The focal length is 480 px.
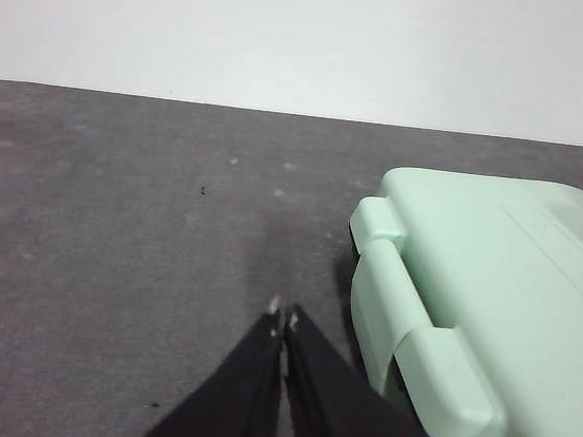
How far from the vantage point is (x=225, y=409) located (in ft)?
0.248

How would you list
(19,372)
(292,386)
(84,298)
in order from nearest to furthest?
(292,386), (19,372), (84,298)

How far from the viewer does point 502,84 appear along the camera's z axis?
719mm

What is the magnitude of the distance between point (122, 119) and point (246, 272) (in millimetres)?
333

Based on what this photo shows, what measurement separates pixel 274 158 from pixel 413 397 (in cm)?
39.0

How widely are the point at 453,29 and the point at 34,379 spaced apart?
651 mm

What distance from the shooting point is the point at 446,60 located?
0.691 m

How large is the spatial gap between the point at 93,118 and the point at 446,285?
0.493 meters

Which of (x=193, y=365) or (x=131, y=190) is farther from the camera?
(x=131, y=190)

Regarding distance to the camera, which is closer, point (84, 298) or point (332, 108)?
point (84, 298)

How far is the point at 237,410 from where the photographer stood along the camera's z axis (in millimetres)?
75

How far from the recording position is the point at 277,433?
0.255 m

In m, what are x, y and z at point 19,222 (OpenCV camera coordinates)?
(-0.213, 0.003, 0.373)

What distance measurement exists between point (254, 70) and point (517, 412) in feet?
1.927

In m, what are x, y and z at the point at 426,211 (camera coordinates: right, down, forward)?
(0.084, -0.004, 0.299)

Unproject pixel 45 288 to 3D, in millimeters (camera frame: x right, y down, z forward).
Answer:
(-161, 46, 314)

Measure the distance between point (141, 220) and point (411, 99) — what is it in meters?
0.478

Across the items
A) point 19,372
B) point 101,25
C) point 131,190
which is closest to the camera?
point 19,372

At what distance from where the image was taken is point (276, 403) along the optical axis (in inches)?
4.09

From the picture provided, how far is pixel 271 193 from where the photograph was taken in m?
0.481

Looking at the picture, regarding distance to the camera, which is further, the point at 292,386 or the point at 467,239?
the point at 467,239

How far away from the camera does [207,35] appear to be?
2.114 ft

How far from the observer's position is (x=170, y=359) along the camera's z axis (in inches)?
11.04
